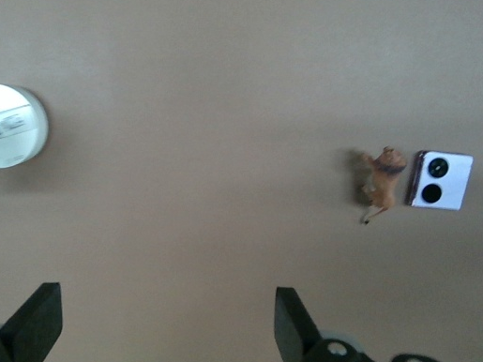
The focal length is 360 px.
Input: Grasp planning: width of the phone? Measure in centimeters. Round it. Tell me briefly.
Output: The true width of the phone is 8 cm.
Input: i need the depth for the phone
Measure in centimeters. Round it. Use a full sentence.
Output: Judging by eye, the phone is 54 cm from the camera.
